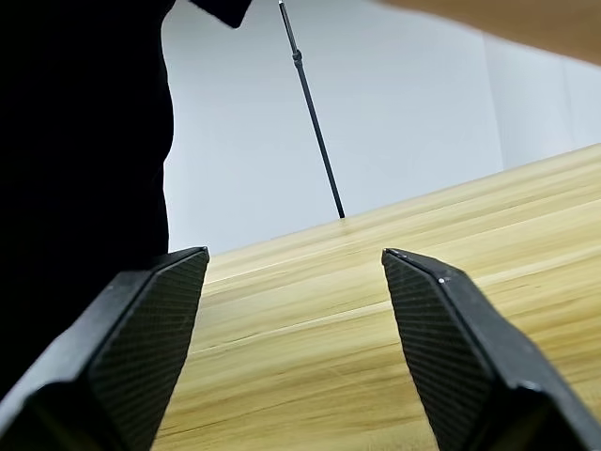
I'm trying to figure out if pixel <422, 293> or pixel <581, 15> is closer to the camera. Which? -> Pixel <422, 293>
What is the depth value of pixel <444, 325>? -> 62mm
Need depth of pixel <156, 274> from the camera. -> 68mm
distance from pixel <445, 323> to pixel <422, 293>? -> 12mm
